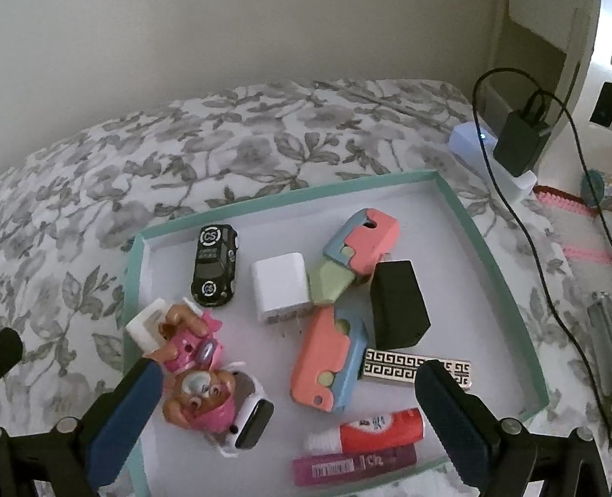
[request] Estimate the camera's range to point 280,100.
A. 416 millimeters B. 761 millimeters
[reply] A
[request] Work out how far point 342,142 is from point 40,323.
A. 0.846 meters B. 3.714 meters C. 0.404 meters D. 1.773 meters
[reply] C
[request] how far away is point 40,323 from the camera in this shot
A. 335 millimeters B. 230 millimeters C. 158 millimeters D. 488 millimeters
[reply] B
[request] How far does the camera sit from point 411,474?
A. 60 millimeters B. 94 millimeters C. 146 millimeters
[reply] C
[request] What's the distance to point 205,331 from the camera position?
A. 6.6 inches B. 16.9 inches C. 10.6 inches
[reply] A
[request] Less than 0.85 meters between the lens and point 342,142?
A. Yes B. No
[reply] A
